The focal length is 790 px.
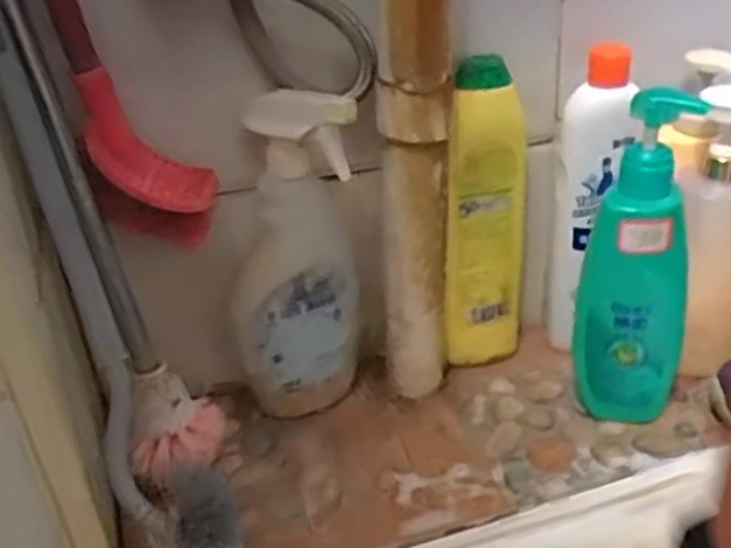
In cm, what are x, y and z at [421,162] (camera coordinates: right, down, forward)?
(3.8, -7.6, 53.8)

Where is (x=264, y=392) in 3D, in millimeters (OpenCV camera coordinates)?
(-77, 90, 607)

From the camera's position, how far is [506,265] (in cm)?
63.3

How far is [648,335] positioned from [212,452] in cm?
32.2

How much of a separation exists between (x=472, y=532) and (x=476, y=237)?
22.1cm

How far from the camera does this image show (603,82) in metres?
0.574

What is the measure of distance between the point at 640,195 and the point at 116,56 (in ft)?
1.181

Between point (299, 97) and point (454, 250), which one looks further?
point (454, 250)

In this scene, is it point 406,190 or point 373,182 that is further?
point 373,182

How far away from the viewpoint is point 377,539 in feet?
1.716

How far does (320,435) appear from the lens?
1.950ft

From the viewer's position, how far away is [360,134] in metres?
0.566

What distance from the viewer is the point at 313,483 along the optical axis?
1.862 feet

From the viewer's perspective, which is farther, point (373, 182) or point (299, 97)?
point (373, 182)

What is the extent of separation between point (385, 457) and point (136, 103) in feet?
1.025

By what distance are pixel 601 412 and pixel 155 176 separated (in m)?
0.371

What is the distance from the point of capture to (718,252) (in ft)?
2.134

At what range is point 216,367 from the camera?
63.8 cm

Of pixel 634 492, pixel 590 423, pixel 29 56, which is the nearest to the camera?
pixel 29 56

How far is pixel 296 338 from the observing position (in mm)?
593

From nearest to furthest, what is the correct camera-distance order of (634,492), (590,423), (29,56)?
(29,56), (634,492), (590,423)

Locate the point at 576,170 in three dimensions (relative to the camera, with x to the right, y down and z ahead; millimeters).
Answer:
(166, -81, 613)

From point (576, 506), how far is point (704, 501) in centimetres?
8.7
